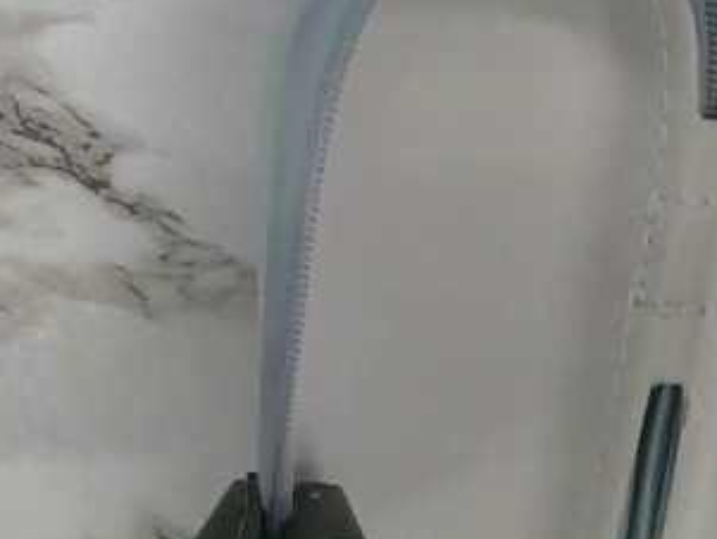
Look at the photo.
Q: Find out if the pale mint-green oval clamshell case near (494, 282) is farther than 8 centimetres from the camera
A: yes
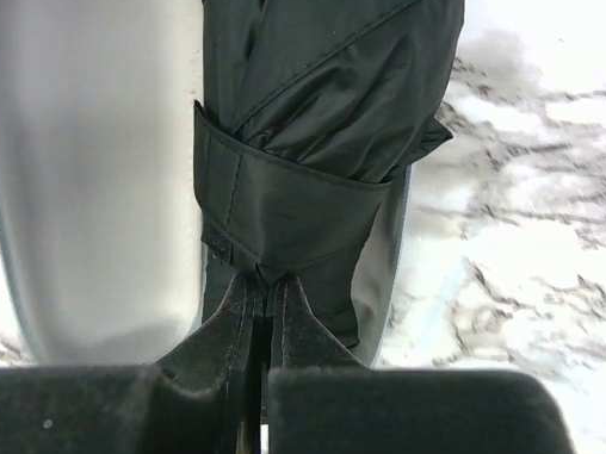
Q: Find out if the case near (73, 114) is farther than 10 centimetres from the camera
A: yes
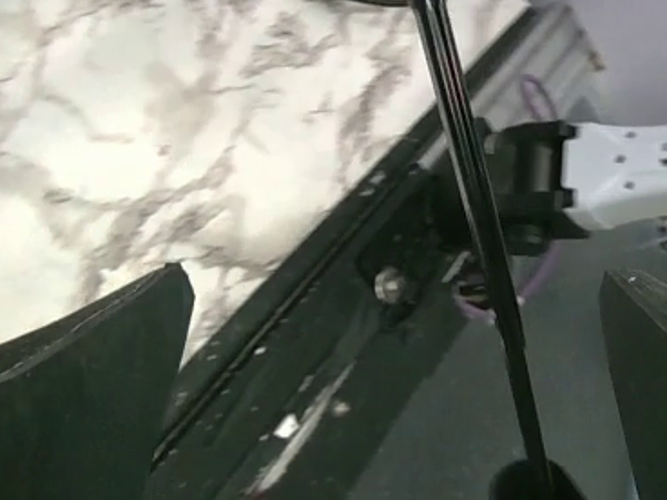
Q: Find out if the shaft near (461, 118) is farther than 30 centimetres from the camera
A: no
